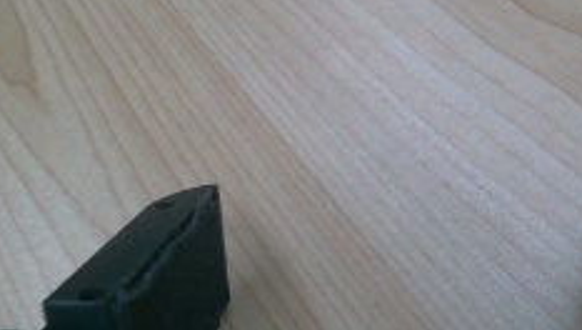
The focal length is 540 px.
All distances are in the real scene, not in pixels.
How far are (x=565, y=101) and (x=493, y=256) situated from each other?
42 mm

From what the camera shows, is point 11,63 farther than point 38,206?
Yes

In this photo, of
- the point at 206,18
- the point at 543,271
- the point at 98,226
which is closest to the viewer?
the point at 543,271

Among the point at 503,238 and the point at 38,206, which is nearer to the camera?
the point at 503,238

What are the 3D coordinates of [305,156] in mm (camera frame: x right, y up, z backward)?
(4, 2, -118)

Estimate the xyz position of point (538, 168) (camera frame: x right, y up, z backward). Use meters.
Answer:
(0.052, -0.001, -0.107)

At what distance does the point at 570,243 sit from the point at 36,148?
115 millimetres

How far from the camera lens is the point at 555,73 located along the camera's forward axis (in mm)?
119

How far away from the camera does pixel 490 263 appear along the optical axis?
9.9 centimetres

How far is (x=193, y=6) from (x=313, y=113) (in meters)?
0.048

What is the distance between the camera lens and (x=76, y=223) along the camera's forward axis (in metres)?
0.118

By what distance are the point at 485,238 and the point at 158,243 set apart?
0.204 ft

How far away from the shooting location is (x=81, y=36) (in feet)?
0.479

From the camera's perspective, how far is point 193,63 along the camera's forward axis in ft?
0.447

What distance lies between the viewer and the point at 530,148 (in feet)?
0.361

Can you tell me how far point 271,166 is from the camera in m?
0.118

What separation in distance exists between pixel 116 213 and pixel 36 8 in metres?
0.068

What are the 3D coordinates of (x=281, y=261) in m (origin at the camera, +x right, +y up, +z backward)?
(-0.001, -0.019, -0.107)

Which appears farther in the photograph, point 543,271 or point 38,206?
point 38,206

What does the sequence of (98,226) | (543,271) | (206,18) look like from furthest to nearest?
1. (206,18)
2. (98,226)
3. (543,271)

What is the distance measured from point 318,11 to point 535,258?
0.265 ft

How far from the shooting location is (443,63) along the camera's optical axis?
12.5cm

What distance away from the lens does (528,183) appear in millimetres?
106
